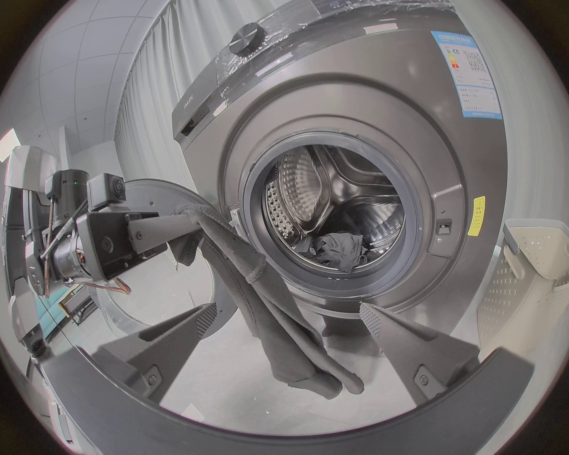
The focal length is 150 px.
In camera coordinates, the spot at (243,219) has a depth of 34 cm.
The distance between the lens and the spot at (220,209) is 35 cm.
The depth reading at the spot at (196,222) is 12 cm.
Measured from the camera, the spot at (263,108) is 20 cm away.
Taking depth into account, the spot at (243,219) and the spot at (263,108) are 22 cm apart.
